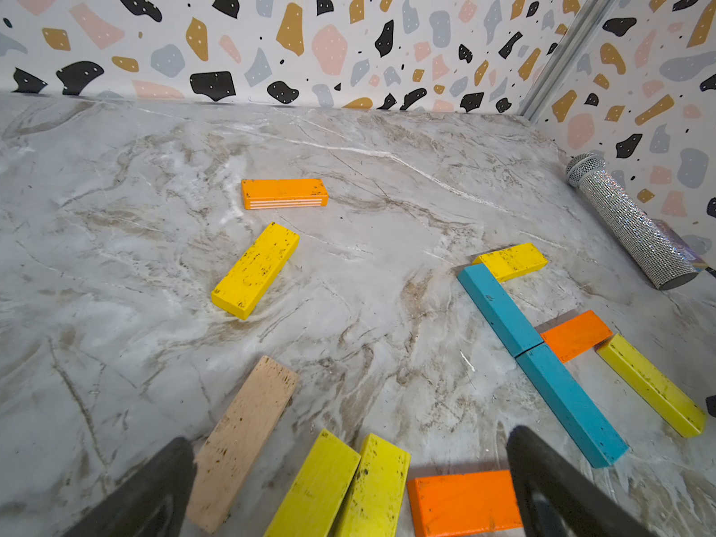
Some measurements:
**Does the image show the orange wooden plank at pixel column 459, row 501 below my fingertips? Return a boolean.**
true

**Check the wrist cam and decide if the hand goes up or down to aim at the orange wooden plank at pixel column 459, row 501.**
down

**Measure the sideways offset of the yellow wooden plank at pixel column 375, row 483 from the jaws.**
right 21 millimeters

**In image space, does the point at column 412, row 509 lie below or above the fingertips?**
below

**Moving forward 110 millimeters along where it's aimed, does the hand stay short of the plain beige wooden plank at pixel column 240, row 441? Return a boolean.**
false

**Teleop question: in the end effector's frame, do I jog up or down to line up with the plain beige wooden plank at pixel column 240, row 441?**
down

